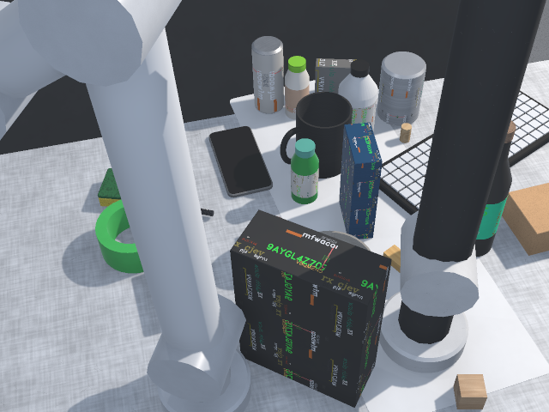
What's the distance between the cube at (470, 391) and the surface at (158, 122)?
Just about 55.1 centimeters.
How far is the can at (401, 87) from me, looking through this camera?
121.6 centimeters or so.
From this vantage point, how far off is the surface at (326, 369)?
Its depth is about 89.3 centimeters.
